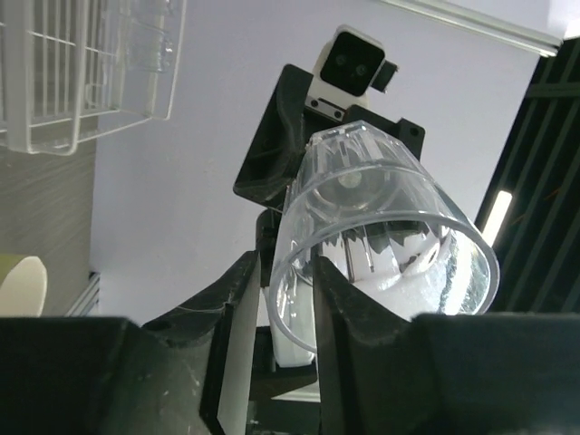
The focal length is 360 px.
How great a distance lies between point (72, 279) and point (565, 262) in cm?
229.1

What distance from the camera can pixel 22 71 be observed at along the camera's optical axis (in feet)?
0.78

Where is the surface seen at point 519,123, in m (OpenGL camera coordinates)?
(1.555, 0.646, -2.370)

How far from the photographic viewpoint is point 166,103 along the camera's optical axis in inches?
25.26

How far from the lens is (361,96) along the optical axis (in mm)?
290

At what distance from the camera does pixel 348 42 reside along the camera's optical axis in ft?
0.88

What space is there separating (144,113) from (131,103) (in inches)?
1.76

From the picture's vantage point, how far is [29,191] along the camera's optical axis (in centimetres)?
47.5

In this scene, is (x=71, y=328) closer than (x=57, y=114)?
Yes

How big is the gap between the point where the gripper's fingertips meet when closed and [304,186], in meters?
0.03

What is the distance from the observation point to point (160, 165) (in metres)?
0.78

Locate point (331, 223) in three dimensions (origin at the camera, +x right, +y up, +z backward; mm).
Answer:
(14, -2, -123)

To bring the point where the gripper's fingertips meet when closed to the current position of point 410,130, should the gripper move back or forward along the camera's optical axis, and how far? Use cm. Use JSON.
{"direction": "forward", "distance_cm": 11.4}

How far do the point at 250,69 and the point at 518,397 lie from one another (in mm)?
786

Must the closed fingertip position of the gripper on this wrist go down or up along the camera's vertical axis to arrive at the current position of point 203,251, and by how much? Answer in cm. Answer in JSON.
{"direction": "down", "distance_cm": 6.2}

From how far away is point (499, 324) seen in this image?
3.4 centimetres

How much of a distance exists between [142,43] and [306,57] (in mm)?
339

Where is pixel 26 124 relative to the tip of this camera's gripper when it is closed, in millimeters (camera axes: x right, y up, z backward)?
(-187, 85, -101)

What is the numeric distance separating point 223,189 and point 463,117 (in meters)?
0.59

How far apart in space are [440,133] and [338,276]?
82.7 centimetres

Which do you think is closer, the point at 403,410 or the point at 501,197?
the point at 403,410

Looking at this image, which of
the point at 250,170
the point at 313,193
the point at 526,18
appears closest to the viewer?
the point at 313,193

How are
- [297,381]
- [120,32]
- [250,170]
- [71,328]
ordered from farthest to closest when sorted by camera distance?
[120,32] > [297,381] > [250,170] > [71,328]

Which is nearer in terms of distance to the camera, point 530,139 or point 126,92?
point 126,92

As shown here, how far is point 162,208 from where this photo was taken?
0.81 metres

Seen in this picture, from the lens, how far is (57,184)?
551 mm

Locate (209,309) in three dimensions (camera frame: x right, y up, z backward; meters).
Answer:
(-0.019, -0.022, -0.084)
